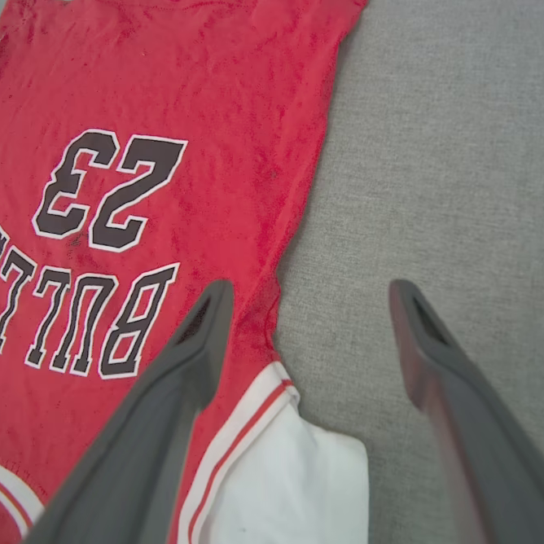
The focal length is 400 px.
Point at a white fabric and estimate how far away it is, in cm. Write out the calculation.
Location: (288, 515)
Edge pixels: (222, 484), (367, 484)
Apparent span = 367 - 222 = 145 px
Real span ≈ 6.7 cm
Depth = focal length · real span / apparent span = 400 · 6.7 / 145 = 18.5 cm
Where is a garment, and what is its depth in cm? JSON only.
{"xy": [111, 177], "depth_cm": 26.1}
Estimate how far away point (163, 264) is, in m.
0.231
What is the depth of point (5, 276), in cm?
25.6
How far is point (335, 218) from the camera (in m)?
0.220
